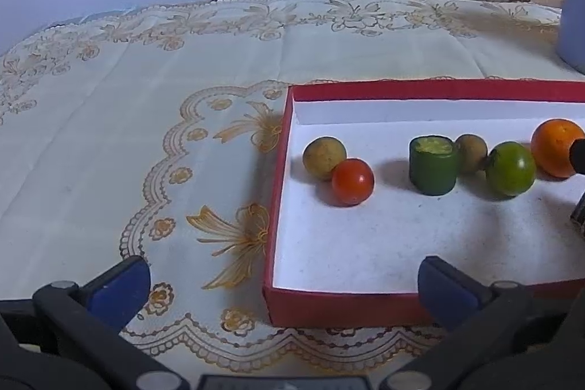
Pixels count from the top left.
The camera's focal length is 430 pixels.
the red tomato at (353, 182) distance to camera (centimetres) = 24.9
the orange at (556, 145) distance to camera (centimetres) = 24.5
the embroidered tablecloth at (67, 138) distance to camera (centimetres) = 35.3
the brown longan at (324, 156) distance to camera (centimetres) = 26.4
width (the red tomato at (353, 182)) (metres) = 0.026
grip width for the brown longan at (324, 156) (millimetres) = 23
